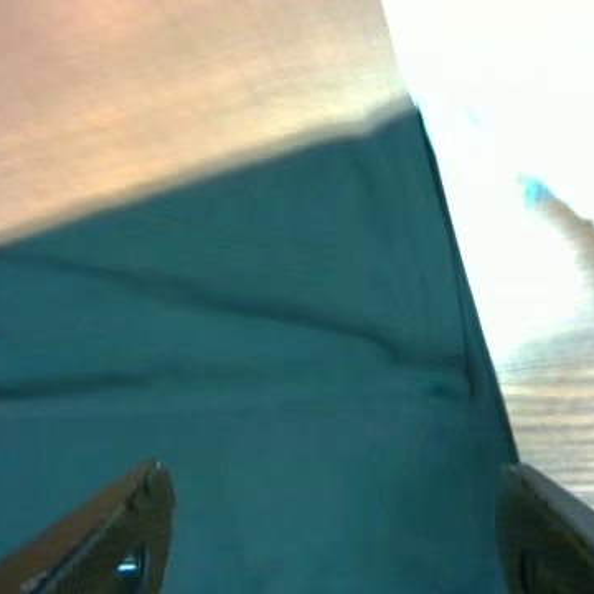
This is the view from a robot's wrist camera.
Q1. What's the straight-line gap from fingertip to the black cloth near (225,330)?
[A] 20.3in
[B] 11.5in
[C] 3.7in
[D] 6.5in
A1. B

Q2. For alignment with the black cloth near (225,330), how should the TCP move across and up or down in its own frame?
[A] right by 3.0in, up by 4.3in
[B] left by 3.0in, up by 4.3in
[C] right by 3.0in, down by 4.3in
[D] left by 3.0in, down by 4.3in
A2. D

